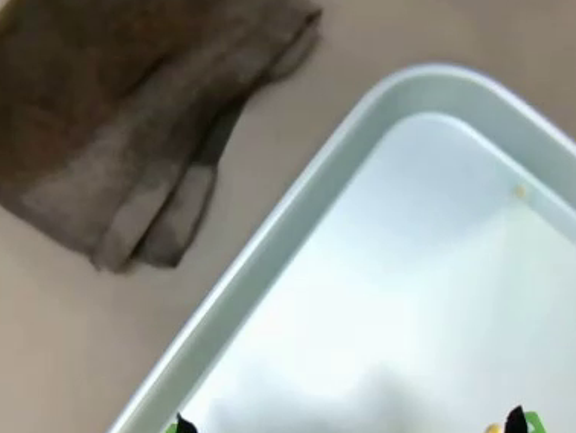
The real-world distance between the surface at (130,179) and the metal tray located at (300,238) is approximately 3 inches.
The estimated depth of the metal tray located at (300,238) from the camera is 10 inches.
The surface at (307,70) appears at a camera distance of 11 inches.
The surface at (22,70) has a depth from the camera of 10 inches.
